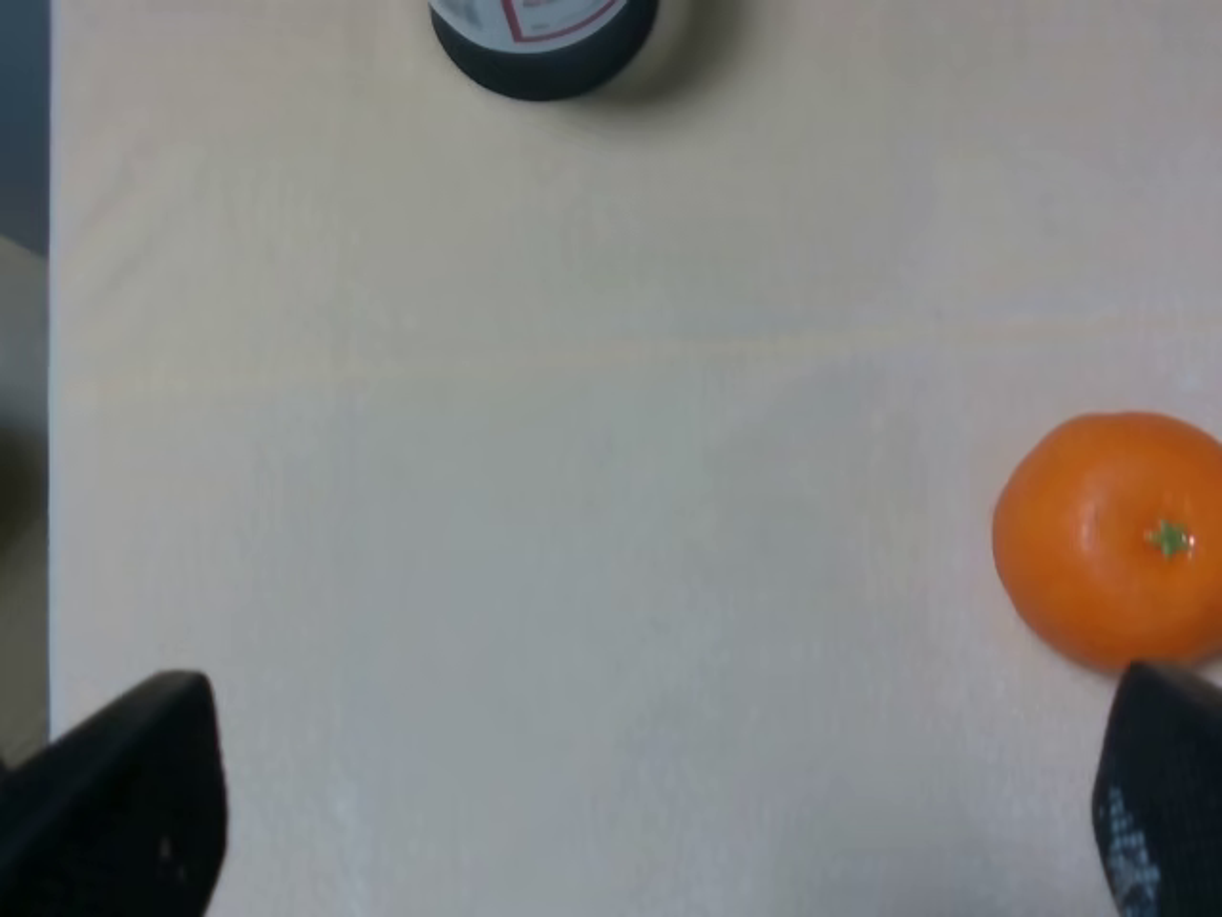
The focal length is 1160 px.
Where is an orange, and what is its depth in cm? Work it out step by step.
Location: (1110, 514)
Edges: (1107, 415), (1107, 669)
Apparent span = 669 - 415 = 254 px
True span ≈ 6.8 cm
Distance = focal length × true span / apparent span = 1160 × 6.8 / 254 = 31.1 cm
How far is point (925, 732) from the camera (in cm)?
33.7
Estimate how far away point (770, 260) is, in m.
0.381
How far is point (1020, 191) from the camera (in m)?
0.378
